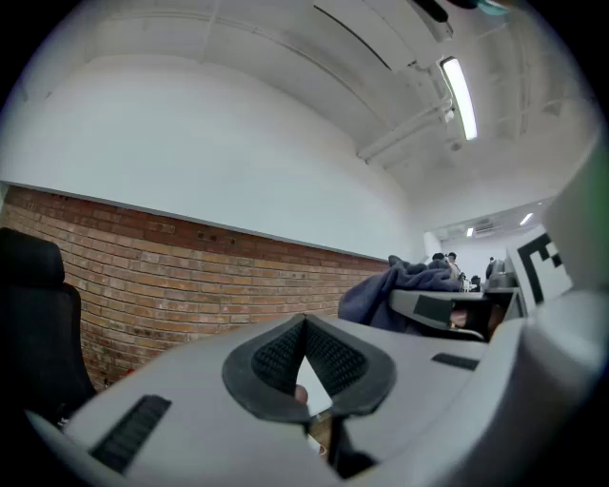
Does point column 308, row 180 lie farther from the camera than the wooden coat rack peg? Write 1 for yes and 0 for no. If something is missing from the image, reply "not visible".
not visible
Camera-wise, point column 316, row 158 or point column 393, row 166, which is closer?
Point column 316, row 158.
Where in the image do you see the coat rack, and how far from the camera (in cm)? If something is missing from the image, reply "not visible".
not visible
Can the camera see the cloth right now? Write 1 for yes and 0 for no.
1
